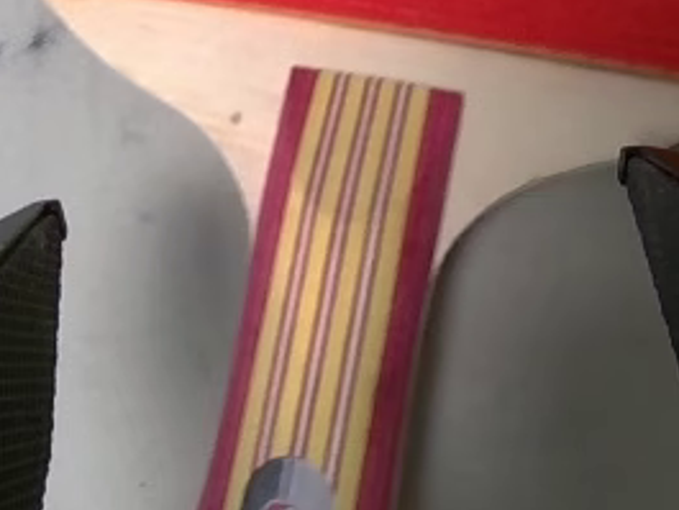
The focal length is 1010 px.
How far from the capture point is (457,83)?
0.519ft

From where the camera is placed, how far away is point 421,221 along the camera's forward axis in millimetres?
154

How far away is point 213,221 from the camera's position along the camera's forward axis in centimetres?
17.1

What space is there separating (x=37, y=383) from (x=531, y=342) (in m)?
0.08

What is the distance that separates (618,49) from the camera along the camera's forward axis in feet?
0.52

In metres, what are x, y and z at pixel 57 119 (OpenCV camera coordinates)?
(-0.049, -0.024, 0.174)

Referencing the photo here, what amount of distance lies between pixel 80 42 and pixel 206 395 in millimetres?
65

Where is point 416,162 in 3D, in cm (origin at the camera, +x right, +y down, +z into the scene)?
(1.2, -1.4, 15.5)

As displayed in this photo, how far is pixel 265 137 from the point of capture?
0.521 ft

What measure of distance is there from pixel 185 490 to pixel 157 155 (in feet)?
0.18

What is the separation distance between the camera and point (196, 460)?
172 mm

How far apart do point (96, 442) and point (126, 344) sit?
1.7 centimetres

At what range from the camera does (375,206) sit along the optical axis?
0.15 m

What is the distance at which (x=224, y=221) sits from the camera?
0.17m

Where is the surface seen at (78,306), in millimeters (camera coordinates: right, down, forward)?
(-44, 8, 174)

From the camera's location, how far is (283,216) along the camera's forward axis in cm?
15.6

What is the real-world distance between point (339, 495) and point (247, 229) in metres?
0.05

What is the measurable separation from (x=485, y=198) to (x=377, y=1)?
36mm
